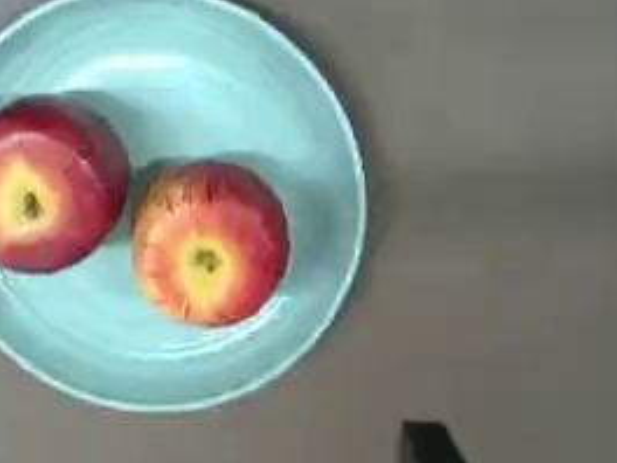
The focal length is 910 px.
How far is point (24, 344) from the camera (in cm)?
44.0
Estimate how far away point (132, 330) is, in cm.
44.1
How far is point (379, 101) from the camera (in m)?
0.416
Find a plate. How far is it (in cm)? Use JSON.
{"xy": [192, 75], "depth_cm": 41.7}
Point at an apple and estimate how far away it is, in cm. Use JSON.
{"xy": [213, 223], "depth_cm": 36.9}
